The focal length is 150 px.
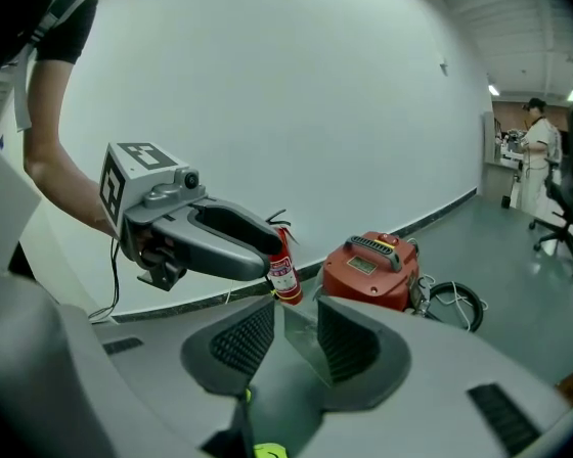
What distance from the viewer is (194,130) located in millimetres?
486

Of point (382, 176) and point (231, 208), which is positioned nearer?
point (231, 208)

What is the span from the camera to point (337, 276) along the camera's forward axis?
315mm

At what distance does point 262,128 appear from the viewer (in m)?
0.538

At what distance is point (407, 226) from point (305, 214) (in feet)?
2.646

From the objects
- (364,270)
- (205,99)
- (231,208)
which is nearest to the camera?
(231,208)

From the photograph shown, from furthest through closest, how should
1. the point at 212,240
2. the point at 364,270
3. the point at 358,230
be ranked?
the point at 358,230 → the point at 364,270 → the point at 212,240

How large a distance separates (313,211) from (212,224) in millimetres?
607

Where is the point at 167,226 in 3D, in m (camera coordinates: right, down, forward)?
(-0.092, -0.001, 0.102)

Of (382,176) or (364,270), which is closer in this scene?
(364,270)

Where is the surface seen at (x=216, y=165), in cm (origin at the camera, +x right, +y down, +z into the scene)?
(-28.3, -25.4, 55.9)

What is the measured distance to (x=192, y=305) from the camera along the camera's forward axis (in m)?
0.779

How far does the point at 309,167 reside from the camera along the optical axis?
2.098 ft

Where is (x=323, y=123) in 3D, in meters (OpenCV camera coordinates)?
(0.160, -0.460, 0.572)

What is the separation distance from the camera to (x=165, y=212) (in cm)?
11.4

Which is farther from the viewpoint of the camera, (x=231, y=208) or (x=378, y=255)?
(x=378, y=255)

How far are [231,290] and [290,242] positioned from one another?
42.3 cm

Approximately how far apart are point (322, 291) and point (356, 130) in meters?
0.714

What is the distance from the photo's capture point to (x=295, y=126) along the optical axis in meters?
0.557

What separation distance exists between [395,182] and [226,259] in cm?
100.2

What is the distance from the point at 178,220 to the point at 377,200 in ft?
3.012

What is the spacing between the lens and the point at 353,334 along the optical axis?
0.233 feet

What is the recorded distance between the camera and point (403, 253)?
1.073ft
